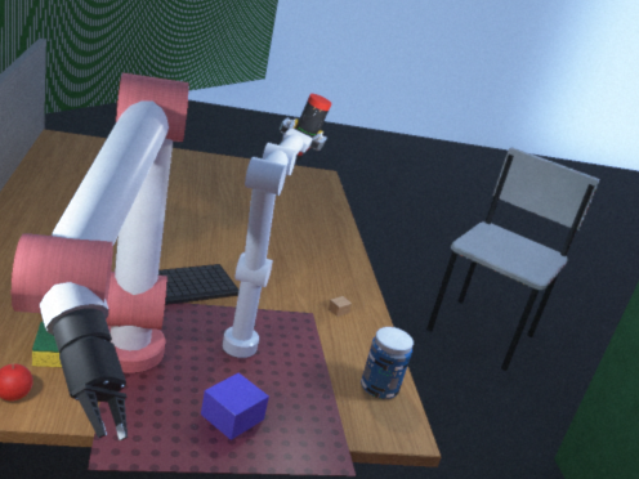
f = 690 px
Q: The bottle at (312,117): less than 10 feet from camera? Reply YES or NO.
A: YES
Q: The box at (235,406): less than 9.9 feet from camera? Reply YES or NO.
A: YES
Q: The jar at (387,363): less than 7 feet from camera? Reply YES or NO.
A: YES
